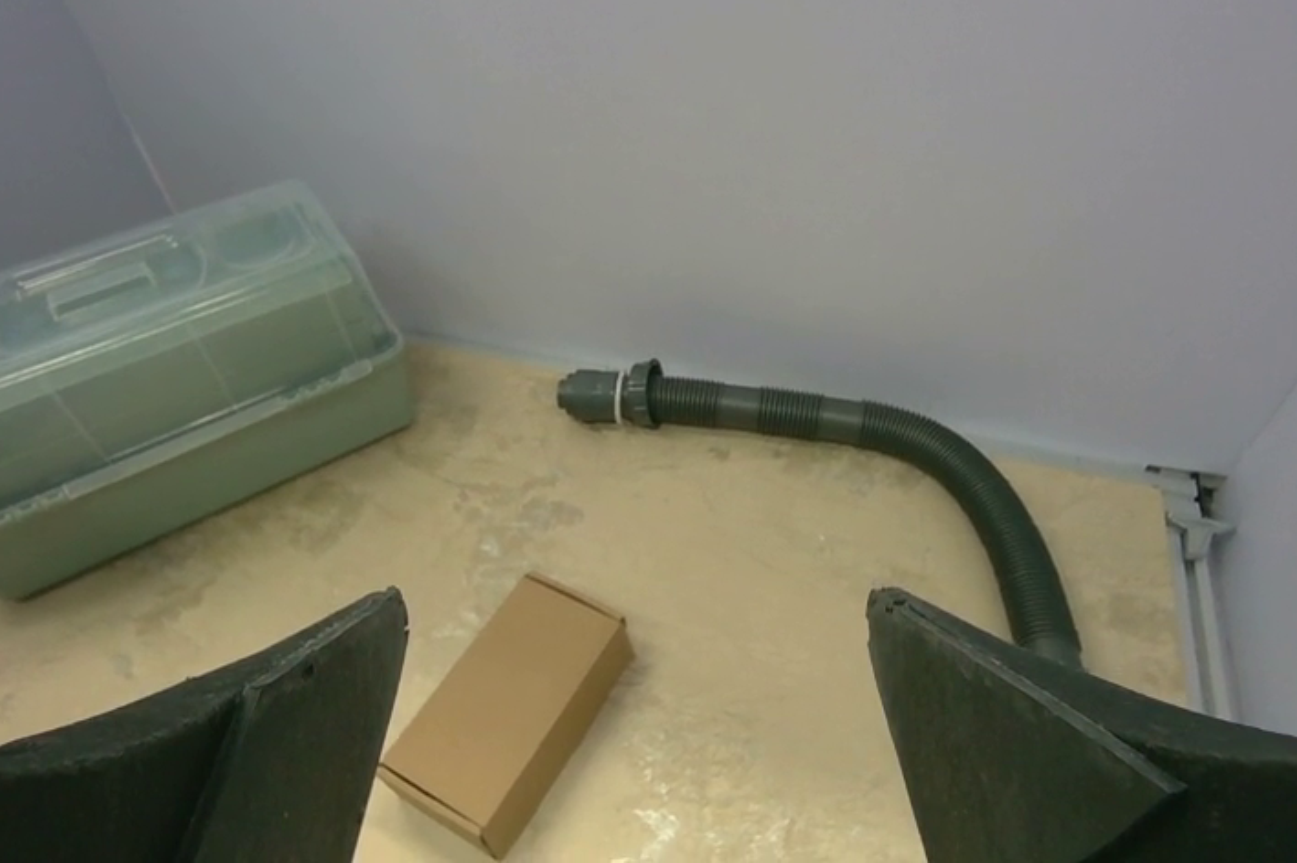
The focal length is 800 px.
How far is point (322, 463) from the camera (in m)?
0.79
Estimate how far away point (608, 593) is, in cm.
68.1
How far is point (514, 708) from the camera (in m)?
0.56
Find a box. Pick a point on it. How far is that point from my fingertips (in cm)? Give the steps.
Where the fingertips would meet: pixel (637, 576), depth ≈ 14.8 cm
Box: pixel (480, 754), depth ≈ 53.9 cm
Ahead = object depth − fingertip depth = 53.9 − 14.8 = 39.1 cm
Right of the fingertips ≈ -11.2 cm
Down from the fingertips ≈ 19.1 cm
Total distance = √(ahead² + right² + down²) = √(39.1² + (-11.2)² + 19.1²) = 44.9 cm
